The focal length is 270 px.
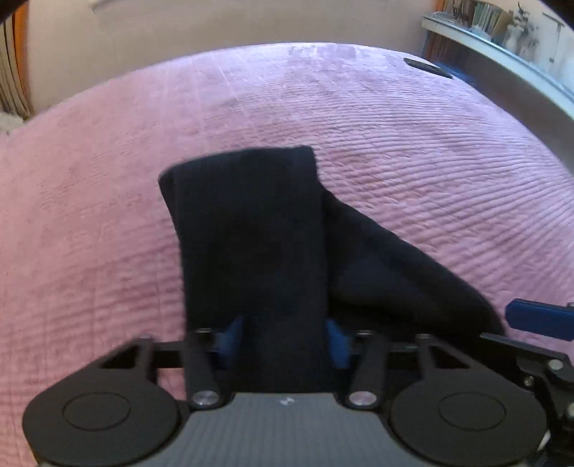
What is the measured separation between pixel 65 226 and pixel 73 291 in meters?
0.100

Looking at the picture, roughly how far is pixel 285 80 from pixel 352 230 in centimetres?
40.6

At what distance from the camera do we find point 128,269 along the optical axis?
0.660ft

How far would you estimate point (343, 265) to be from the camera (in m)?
0.162

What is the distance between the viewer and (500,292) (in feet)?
0.613

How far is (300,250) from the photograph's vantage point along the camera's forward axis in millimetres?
158

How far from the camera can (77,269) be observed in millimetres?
200

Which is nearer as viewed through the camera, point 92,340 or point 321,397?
point 321,397

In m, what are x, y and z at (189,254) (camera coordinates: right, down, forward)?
(-0.058, 0.001, 0.154)

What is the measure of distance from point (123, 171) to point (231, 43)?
126.2 cm

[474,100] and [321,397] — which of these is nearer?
[321,397]

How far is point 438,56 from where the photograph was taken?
119.4 cm

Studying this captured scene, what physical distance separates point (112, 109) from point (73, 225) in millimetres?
343

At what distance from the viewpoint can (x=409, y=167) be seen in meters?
0.279

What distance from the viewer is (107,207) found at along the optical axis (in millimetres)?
244

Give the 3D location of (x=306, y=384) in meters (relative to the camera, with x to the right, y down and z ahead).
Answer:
(0.012, 0.072, 0.135)

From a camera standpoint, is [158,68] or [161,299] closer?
[161,299]
